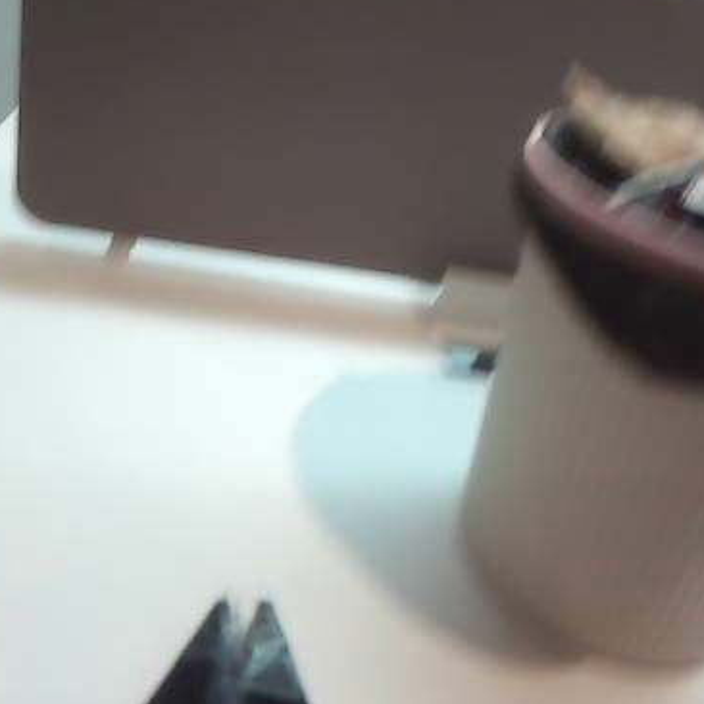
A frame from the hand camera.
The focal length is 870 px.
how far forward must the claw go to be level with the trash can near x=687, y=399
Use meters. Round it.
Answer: ~0.29 meters
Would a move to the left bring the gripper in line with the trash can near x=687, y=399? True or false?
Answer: False
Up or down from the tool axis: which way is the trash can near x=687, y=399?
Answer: Down
